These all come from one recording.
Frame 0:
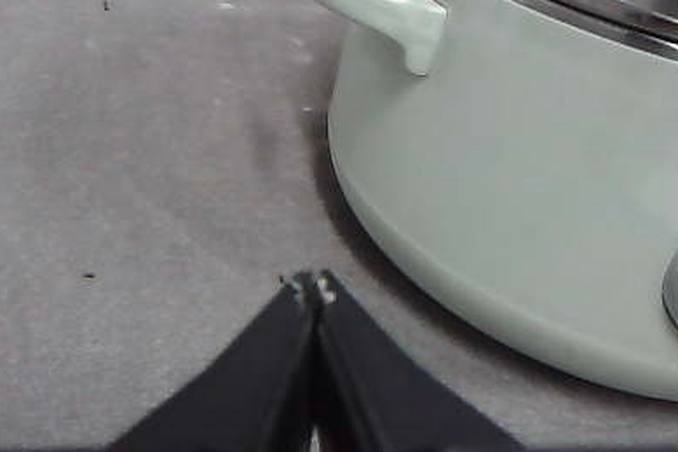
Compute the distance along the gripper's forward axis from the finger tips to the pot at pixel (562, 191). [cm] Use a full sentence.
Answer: The remaining forward travel before the fingers are even with the pot at pixel (562, 191) is 10.3 cm.
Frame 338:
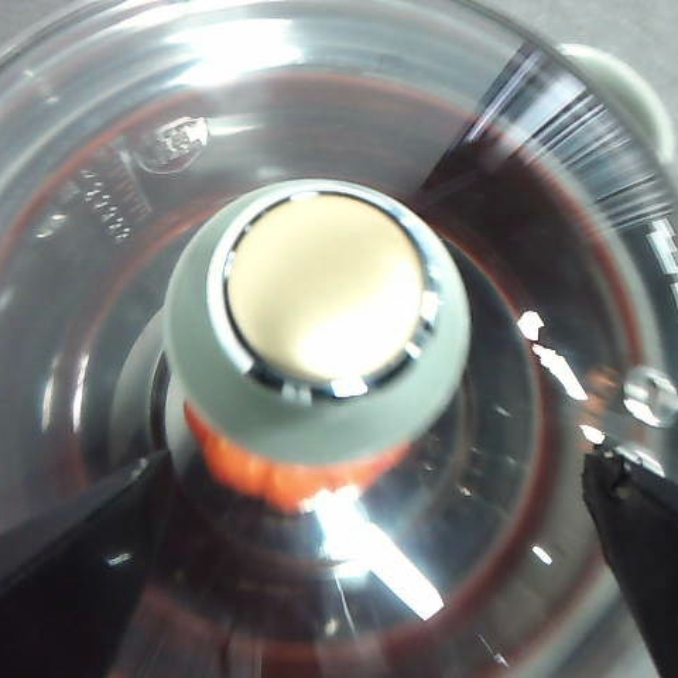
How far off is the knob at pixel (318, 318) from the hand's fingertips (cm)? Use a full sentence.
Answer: The knob at pixel (318, 318) sits 3.4 cm from the gripper's fingertips.
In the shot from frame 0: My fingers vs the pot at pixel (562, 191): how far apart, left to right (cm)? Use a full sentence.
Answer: Centering the tool tip on the pot at pixel (562, 191) calls for a sideways translation of 7.5 cm to the right.
